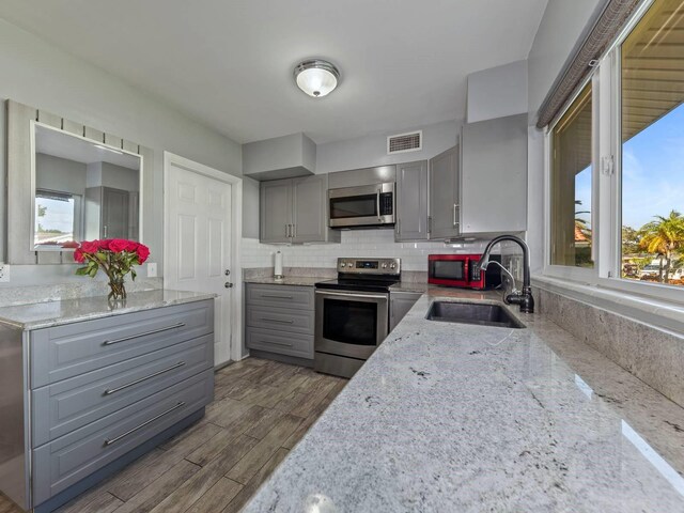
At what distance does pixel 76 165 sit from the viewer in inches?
70.0

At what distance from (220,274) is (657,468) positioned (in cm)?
314

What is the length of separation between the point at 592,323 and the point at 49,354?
2.16m

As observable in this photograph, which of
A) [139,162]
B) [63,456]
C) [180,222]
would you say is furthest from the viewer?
[180,222]

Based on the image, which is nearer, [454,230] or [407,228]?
[454,230]

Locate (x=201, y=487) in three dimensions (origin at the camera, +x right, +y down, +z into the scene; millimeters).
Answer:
(-724, 1192, 1427)

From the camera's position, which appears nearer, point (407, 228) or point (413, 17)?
point (413, 17)

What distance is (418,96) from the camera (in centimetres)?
223

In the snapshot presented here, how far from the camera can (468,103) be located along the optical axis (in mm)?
1952

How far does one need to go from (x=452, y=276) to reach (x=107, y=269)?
2.56m

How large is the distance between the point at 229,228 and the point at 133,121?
1.26 m

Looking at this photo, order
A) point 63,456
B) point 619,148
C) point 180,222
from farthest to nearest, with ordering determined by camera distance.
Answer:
1. point 180,222
2. point 63,456
3. point 619,148

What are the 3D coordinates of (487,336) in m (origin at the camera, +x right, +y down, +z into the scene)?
(0.53, 0.29, 1.01)

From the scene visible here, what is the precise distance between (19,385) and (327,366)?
6.69 ft

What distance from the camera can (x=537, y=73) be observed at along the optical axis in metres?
1.62

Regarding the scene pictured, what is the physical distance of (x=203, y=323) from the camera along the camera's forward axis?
1.95 meters

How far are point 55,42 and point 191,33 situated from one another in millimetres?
863

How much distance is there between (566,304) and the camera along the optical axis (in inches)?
44.3

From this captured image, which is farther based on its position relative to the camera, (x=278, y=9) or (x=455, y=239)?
(x=455, y=239)

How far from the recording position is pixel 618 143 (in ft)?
3.41

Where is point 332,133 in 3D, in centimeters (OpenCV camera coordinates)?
(-9, -129, 289)

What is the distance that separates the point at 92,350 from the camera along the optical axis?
1.37m

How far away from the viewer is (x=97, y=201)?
1877 millimetres
